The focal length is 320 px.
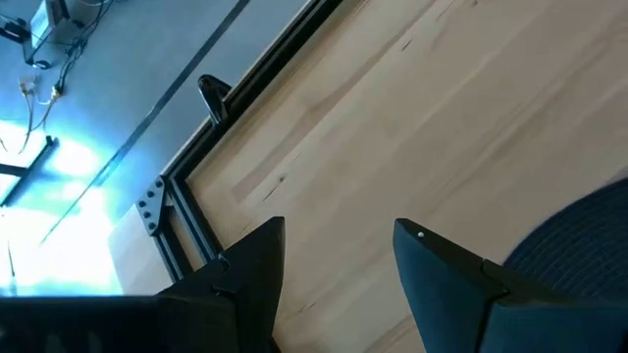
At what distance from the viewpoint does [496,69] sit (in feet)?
0.958

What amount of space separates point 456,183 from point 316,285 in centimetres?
17.3

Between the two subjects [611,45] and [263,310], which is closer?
[263,310]

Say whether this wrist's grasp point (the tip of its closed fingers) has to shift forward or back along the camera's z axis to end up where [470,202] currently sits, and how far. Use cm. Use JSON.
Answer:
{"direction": "forward", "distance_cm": 17.2}

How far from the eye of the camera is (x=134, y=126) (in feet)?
6.751

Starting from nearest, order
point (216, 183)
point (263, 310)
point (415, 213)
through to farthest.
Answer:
point (263, 310), point (415, 213), point (216, 183)

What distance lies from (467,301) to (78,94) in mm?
3142

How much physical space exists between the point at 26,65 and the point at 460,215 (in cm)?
402.5

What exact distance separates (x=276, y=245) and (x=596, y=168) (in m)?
0.281

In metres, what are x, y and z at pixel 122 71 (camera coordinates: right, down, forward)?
(-1.389, -0.778, 2.249)

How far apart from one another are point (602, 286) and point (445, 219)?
0.117 m

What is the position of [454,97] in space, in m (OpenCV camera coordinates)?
(0.133, -0.079, 0.304)

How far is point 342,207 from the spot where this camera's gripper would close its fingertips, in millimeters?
227

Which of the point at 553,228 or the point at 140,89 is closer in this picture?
the point at 553,228

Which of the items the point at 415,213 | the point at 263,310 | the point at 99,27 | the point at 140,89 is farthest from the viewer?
the point at 99,27

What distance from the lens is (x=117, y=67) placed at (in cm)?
228.5

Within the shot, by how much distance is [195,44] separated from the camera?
1.920 meters

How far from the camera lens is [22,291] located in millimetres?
2332

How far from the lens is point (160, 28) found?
2.123 metres

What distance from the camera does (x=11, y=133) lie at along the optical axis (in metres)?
2.888

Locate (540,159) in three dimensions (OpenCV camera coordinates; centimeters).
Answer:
(18.7, -1.7, 26.4)

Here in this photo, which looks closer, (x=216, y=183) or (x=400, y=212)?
(x=400, y=212)

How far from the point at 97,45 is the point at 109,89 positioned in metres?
0.505

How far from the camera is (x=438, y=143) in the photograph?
11.96 inches

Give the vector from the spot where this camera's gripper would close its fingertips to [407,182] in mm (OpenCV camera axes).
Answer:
(79, -16, 201)

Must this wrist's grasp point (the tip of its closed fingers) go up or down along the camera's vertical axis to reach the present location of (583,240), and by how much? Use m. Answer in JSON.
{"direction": "down", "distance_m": 0.027}

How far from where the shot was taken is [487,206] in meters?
0.275
